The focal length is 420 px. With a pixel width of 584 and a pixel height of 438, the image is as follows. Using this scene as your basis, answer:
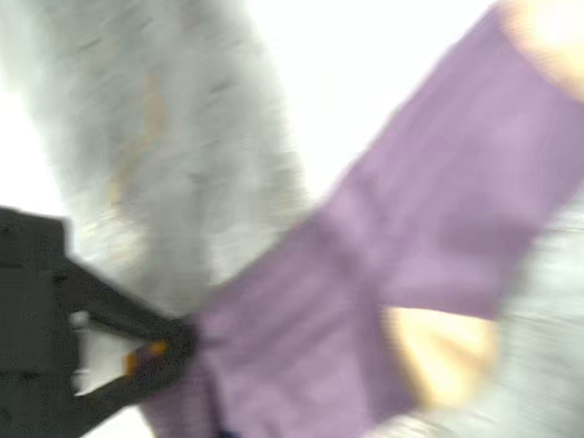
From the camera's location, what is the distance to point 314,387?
0.19 metres

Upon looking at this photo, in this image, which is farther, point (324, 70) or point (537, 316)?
point (324, 70)

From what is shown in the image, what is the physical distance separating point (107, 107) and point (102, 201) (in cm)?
4.9

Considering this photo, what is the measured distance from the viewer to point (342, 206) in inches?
8.04

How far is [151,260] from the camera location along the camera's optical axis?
219mm

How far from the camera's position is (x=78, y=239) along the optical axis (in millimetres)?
229

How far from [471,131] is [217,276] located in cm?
13.9

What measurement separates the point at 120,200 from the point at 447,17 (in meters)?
0.19

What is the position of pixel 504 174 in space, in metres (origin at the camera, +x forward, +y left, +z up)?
(0.193, -0.098, 0.019)

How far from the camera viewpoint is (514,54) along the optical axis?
199 millimetres

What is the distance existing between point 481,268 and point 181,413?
6.12 inches

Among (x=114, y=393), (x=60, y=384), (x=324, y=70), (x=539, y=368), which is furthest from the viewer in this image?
(x=324, y=70)

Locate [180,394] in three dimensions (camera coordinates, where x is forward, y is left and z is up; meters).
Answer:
(0.198, 0.054, -0.080)

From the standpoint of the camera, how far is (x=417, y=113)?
20.3 cm

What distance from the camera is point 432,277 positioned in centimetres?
19.2

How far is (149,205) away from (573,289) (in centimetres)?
20.8

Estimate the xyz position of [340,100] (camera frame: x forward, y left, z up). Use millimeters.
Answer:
(212, -24, 54)

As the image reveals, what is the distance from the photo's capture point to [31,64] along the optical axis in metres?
0.25

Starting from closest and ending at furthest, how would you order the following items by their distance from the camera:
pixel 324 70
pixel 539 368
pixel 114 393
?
pixel 114 393 < pixel 539 368 < pixel 324 70

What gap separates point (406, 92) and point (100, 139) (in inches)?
6.40

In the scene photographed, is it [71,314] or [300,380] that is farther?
[300,380]

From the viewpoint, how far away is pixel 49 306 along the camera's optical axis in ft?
0.43

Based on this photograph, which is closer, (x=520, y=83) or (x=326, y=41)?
(x=520, y=83)
